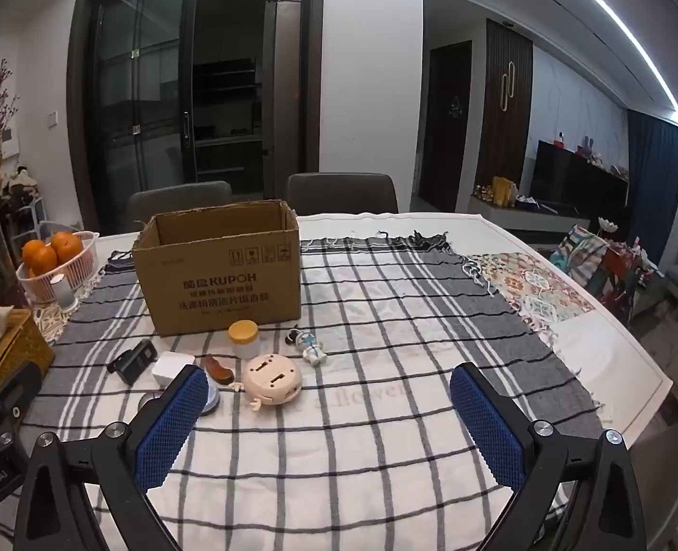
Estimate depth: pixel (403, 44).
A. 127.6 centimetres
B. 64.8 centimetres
A
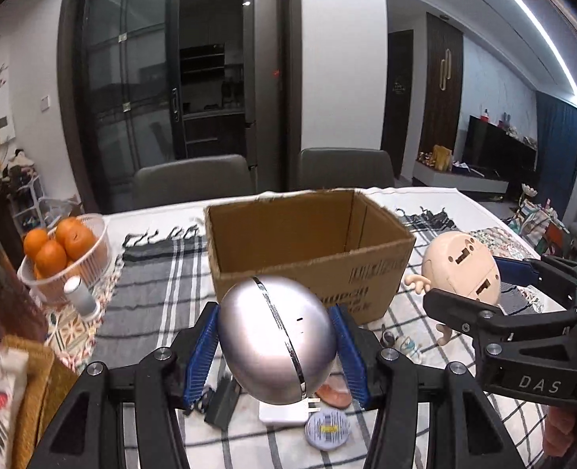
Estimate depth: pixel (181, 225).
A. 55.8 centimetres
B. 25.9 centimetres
A
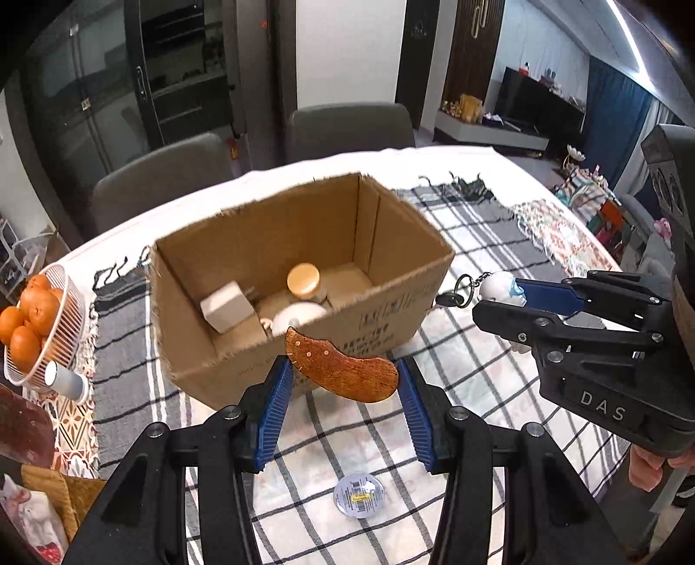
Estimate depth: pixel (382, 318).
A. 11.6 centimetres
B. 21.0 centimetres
B
